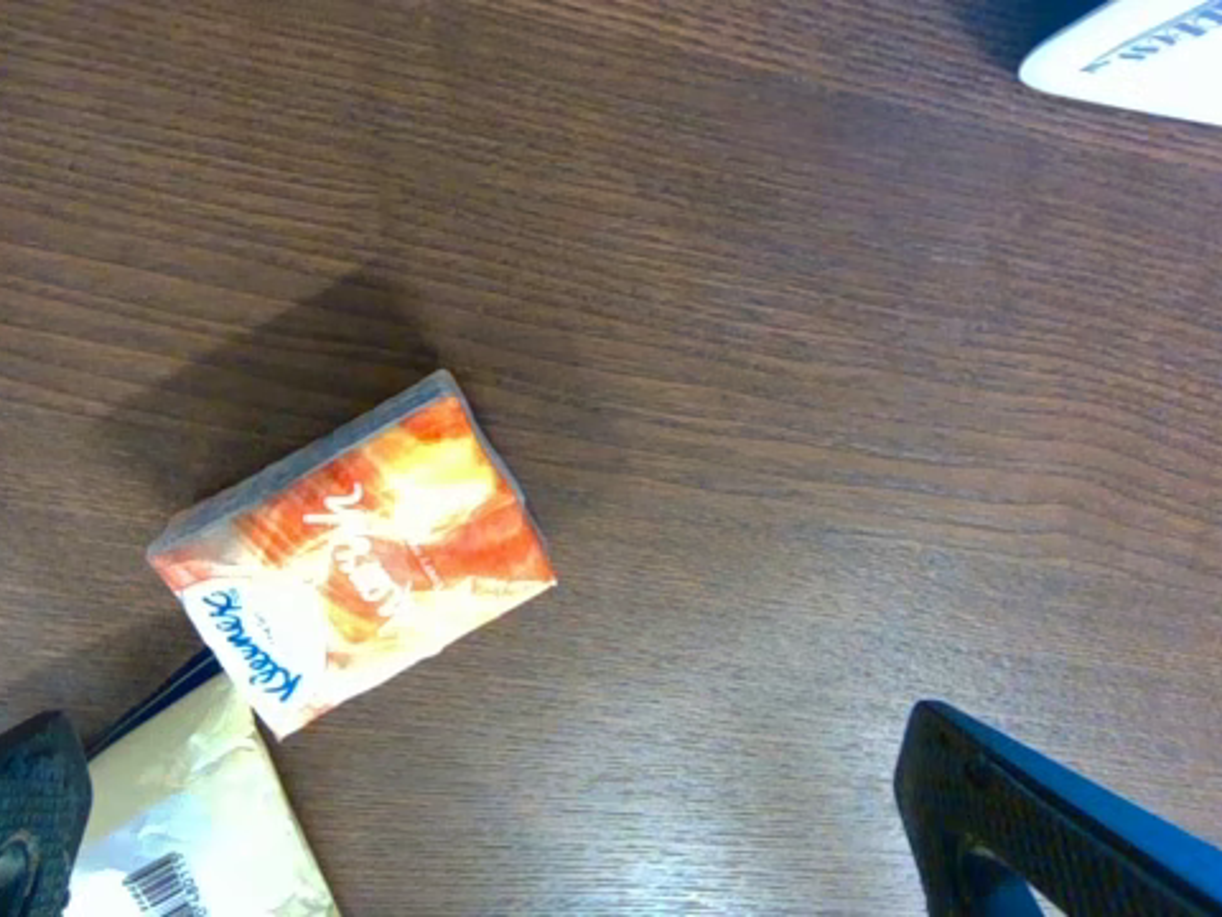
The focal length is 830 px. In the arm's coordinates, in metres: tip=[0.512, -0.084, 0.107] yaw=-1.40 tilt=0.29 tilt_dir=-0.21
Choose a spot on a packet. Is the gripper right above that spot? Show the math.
Packet: pixel (370, 548)
Spot straight below the gripper: (450, 546)
Offset right in the image ≈ -0.016 m
Offset up in the image ≈ 0.001 m
Image right, in the arm's axes = (cos(yaw), sin(yaw)) = (cos(-1.40), sin(-1.40)) = (0.170, -0.985)
Image up, in the arm's axes = (-sin(yaw), cos(yaw)) = (0.985, 0.170)
Move = offset right · image right + offset up · image up = -0.016 · (0.170, -0.985) + 0.001 · (0.985, 0.170) = (-0.002, 0.016) m
New position = tip + move = (0.512, -0.084) + (-0.002, 0.016) = (0.510, -0.068) m
Length of the move = √((-0.002)² + 0.016²) = 0.016 m
Lined up (within 0.02 m)? 0.016 < 0.02, so yes
